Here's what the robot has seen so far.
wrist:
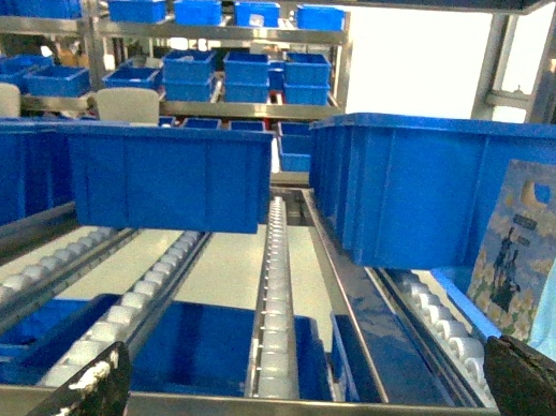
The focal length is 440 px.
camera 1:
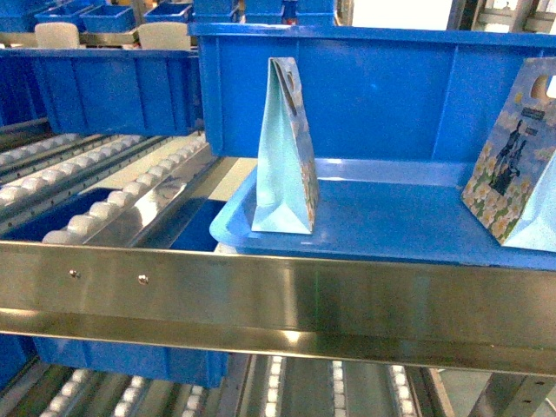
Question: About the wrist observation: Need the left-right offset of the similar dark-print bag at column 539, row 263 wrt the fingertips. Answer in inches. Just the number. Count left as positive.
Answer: -7.4

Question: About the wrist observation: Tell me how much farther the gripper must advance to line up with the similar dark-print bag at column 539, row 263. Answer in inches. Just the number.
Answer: 7.8

